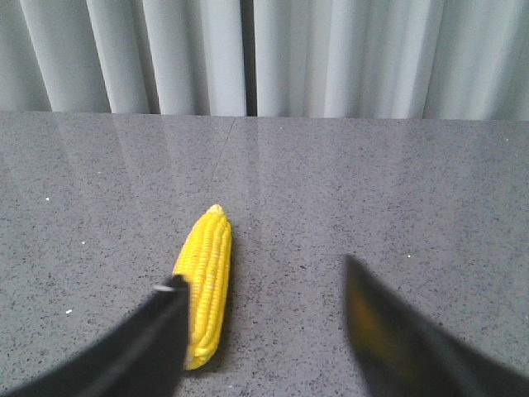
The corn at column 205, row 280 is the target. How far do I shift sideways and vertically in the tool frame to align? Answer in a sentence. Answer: To line the gripper up with the corn at column 205, row 280 in its own frame, it should move 0.049 m left and 0.109 m down.
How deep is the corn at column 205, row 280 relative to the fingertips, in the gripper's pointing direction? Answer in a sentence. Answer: For the fingertips to be even with the corn at column 205, row 280, the arm must advance 0.176 m.
